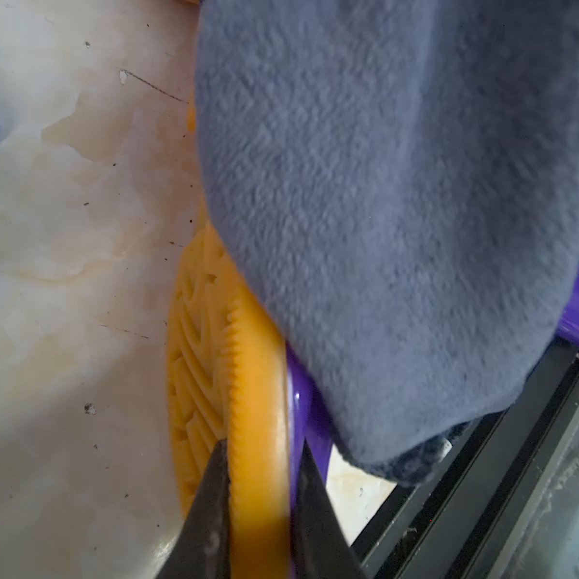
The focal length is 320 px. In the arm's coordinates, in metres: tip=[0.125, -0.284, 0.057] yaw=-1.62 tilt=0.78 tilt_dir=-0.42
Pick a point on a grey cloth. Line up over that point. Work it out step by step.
Grey cloth: pixel (404, 127)
Going straight down, the gripper lands at: (218, 431)
Error right in the picture ≈ 0.010 m
Error up in the picture ≈ 0.066 m
Picture right, in the arm's axes = (cos(yaw), sin(yaw)) = (cos(-1.62), sin(-1.62)) = (-0.049, -0.999)
Picture up, in the arm's axes = (-sin(yaw), cos(yaw)) = (0.999, -0.049)
Move = error right * picture right + error up * picture up = 0.010 * (-0.049, -0.999) + 0.066 * (0.999, -0.049) = (0.065, -0.013) m
Goal = tip + move = (0.125, -0.284) + (0.065, -0.013) = (0.190, -0.297) m
Distance to move = sqrt(0.065^2 + (-0.013)^2) = 0.066 m
Lined up to begin with (within 0.02 m)? 0.066 >= 0.02, so no
